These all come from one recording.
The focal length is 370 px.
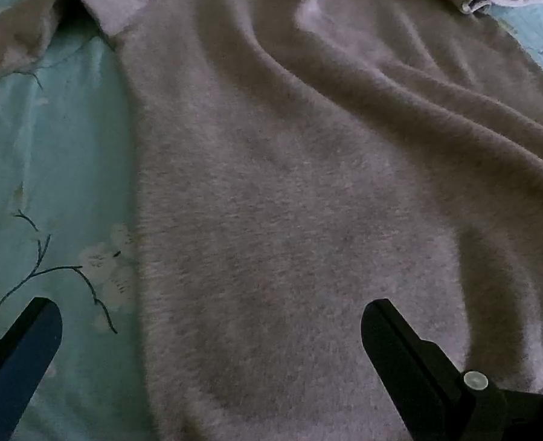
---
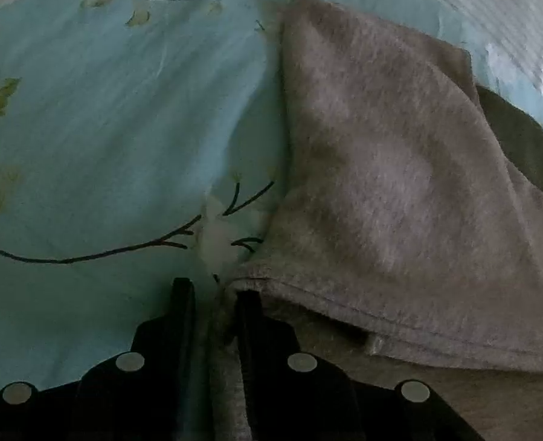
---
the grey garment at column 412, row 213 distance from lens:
5.8 inches.
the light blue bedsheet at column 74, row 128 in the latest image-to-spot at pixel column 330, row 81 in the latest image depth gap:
1.9 inches.
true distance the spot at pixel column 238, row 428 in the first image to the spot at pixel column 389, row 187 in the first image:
7.1 inches.
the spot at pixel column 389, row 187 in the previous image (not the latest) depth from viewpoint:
9.9 inches.
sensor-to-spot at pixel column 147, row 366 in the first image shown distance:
7.4 inches.
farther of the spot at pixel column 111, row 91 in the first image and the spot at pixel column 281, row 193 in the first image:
The spot at pixel column 111, row 91 in the first image.
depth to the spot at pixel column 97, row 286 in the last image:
4.1 inches.
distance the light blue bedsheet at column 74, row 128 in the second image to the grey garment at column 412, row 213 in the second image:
5.5 inches.
